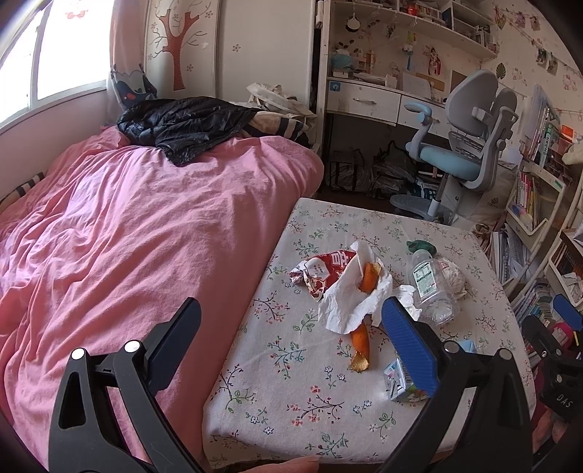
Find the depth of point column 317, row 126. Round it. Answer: 109 centimeters
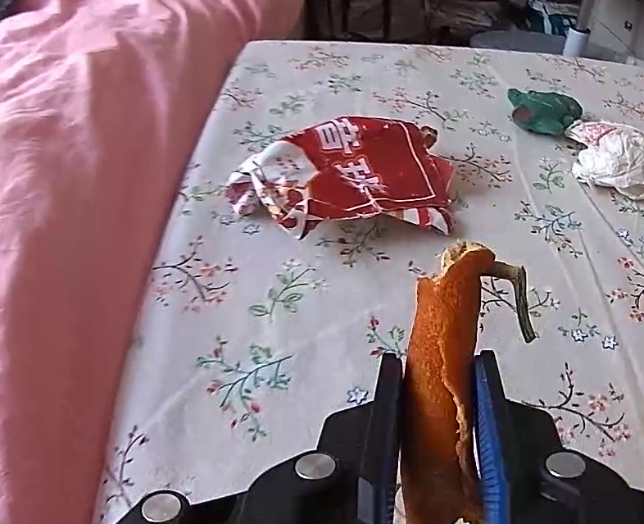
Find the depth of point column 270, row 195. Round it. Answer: 27 centimeters
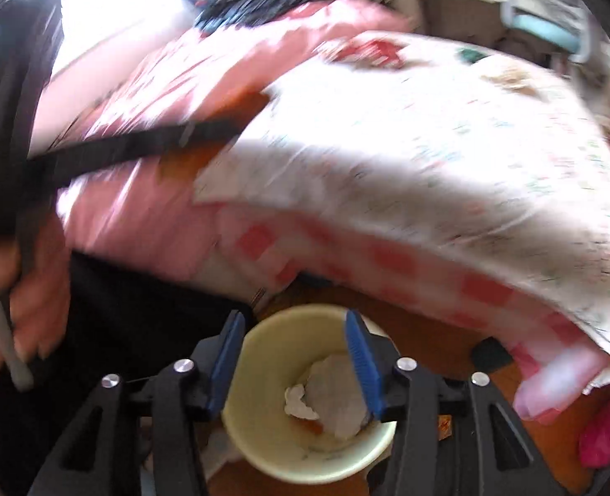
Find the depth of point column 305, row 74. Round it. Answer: 32 centimeters
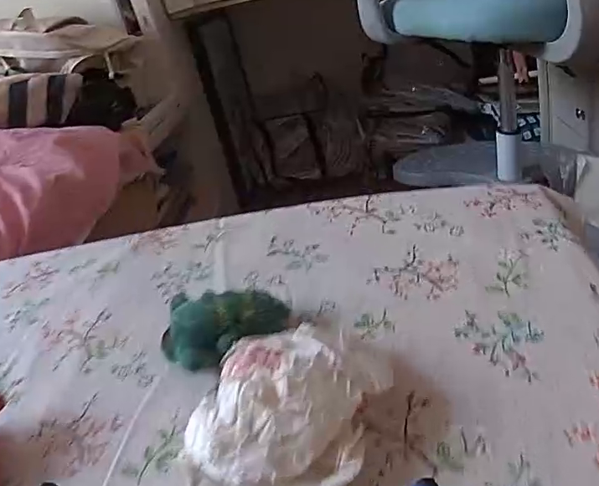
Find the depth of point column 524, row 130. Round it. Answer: 130 centimeters
